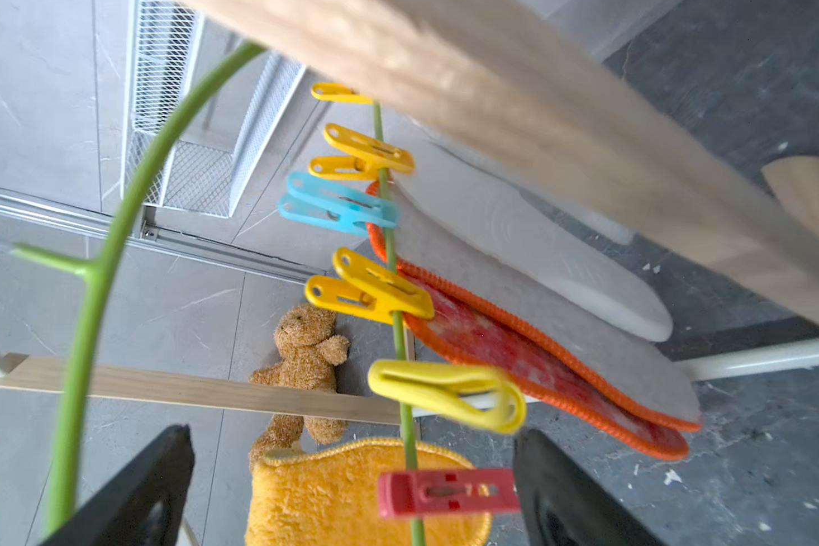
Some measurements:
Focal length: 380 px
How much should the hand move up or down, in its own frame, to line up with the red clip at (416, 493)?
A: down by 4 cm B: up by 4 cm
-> A: down by 4 cm
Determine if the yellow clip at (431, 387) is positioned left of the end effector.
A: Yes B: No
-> B: No
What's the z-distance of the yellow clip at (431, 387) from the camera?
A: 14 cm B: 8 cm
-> A: 14 cm
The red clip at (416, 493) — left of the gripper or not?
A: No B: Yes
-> A: No
